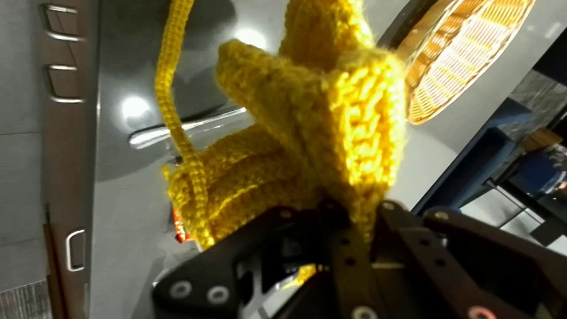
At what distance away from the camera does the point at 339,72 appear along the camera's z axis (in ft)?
0.396

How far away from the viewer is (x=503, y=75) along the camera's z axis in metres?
0.743

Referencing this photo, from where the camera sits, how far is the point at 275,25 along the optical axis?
1.007ft

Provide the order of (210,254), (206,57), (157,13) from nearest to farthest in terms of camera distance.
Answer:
(210,254) → (157,13) → (206,57)

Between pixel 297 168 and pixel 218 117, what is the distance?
0.665 feet

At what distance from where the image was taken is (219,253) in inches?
3.88

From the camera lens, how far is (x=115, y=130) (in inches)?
11.52

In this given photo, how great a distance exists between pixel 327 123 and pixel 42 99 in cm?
128.7

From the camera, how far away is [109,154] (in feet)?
1.004

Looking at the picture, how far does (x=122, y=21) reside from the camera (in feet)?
0.777

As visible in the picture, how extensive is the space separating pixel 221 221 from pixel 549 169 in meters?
4.656

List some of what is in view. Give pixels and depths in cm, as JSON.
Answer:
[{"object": "cloth", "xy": [367, 119], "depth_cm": 12.3}]

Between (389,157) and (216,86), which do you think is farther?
(216,86)

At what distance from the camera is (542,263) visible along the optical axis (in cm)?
9.5

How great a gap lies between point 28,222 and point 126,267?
49.58 inches

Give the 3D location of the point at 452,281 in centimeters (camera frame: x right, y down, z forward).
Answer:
(4.1, 3.0, 8.0)

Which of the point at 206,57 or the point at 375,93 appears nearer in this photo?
the point at 375,93

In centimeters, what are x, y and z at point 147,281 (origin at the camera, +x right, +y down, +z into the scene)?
(-20.8, 18.4, 49.4)
